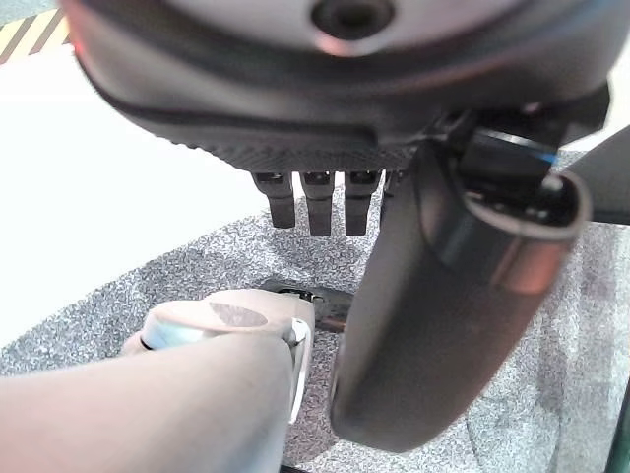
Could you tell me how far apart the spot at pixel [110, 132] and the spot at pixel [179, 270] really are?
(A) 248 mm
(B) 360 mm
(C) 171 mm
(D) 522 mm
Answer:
A
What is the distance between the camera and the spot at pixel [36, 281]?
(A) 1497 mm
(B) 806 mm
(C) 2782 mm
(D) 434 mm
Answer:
D
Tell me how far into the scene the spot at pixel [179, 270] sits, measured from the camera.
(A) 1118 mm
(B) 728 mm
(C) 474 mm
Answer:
C
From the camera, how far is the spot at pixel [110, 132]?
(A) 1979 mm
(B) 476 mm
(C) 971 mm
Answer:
B
